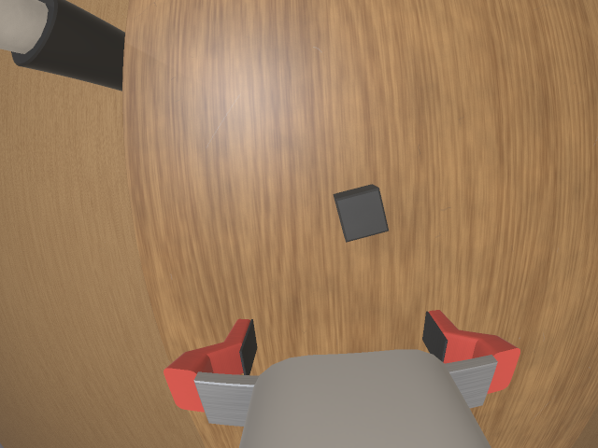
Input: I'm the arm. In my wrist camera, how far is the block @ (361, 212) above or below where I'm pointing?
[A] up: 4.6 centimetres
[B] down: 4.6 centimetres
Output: A
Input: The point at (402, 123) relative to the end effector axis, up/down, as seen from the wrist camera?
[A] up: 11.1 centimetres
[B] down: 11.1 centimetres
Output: A
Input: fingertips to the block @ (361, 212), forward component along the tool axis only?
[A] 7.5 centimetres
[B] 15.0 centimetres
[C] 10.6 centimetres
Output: A
